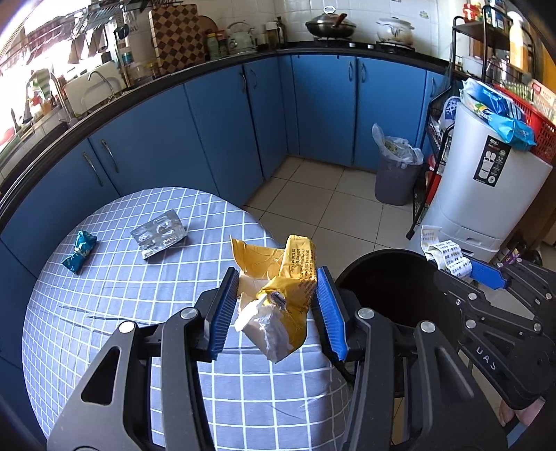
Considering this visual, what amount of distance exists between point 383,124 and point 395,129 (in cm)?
7.7

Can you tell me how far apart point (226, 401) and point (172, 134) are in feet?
2.40

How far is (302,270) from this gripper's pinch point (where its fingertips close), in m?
0.02

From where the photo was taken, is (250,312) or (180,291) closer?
(250,312)

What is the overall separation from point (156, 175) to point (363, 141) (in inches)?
43.18

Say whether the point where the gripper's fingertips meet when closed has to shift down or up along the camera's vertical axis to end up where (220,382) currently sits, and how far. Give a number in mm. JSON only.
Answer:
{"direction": "down", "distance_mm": 106}

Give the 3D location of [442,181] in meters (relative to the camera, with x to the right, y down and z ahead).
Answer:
(0.542, -0.136, 0.539)

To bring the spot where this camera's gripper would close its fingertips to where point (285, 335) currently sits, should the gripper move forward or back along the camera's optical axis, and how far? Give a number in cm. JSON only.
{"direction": "back", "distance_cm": 4.9}

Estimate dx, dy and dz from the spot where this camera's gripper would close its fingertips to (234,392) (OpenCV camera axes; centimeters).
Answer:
(-3.6, 11.1, 0.8)

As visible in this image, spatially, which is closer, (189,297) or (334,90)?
(189,297)

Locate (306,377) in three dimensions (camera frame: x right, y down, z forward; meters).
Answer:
(0.025, 0.129, 0.144)

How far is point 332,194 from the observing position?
1192 mm

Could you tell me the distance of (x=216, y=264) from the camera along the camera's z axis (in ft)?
0.76

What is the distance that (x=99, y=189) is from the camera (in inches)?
17.10

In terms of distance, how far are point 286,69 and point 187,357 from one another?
1.34 metres

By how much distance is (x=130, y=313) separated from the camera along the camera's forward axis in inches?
7.62

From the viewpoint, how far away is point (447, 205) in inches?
19.69

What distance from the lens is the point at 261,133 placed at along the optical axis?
109.4 centimetres

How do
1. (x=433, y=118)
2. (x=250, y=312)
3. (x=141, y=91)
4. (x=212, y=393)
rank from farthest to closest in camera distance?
(x=433, y=118) > (x=141, y=91) > (x=212, y=393) > (x=250, y=312)

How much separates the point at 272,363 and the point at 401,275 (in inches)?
10.45

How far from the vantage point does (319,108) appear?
1.12 m

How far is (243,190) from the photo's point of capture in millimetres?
1111

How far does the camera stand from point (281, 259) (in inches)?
4.94

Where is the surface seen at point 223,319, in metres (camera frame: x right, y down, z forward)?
(-0.023, 0.041, 0.083)

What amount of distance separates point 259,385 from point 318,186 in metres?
1.20

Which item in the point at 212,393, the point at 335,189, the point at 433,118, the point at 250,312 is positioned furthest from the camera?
the point at 335,189

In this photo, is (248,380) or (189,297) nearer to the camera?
(248,380)
